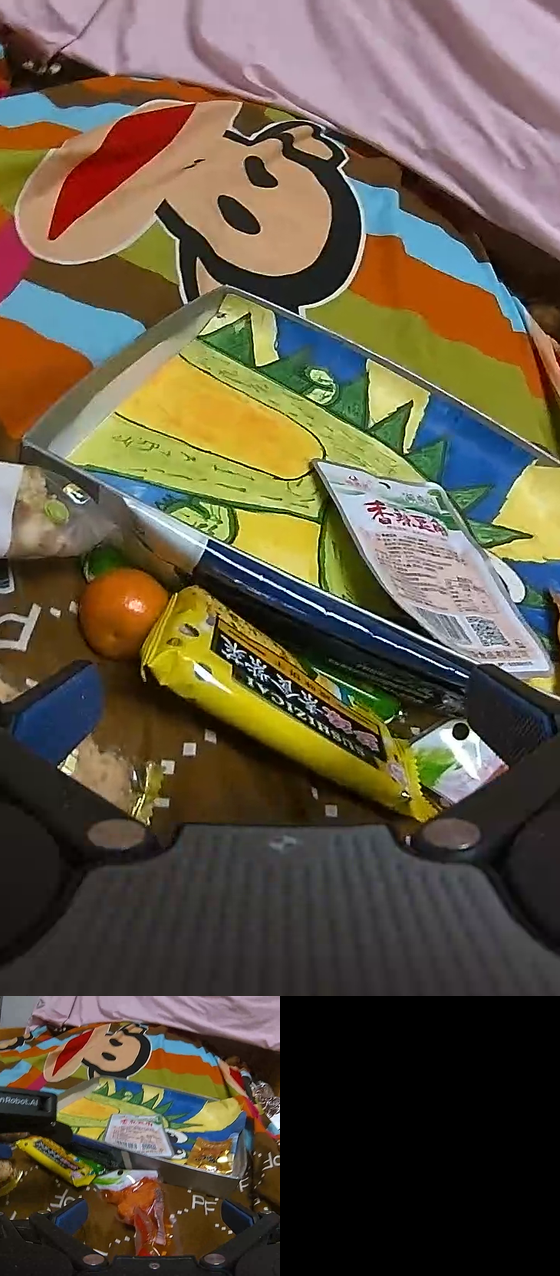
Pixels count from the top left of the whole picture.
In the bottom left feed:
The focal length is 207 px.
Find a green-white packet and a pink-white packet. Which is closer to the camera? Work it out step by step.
Green-white packet: pixel (122, 1176), depth ≈ 23.5 cm
Pink-white packet: pixel (138, 1137), depth ≈ 30.8 cm
Compare the depths: 23.5 < 30.8
Answer: green-white packet
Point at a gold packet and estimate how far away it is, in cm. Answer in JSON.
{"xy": [210, 1156], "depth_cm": 27.6}
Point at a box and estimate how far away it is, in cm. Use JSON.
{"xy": [196, 1178], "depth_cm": 22.6}
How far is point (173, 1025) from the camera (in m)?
0.616
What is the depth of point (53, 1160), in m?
0.215
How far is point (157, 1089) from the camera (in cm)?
45.0
